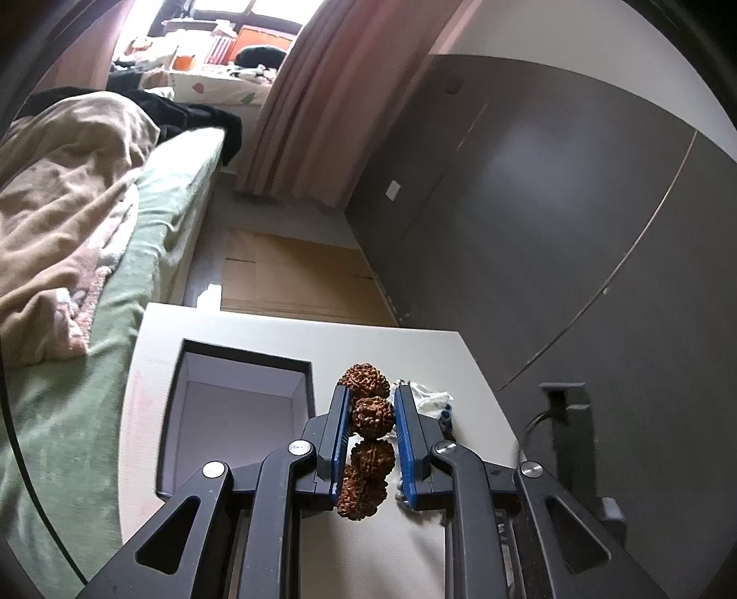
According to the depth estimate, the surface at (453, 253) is 36.5 inches from the camera.
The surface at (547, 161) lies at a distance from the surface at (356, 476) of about 34.9 inches.
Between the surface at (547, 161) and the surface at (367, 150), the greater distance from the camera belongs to the surface at (367, 150).
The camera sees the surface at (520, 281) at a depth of 27.5 inches.
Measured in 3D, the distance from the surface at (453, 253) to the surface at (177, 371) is 35.9 inches.
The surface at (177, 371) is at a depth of 6.4 inches.
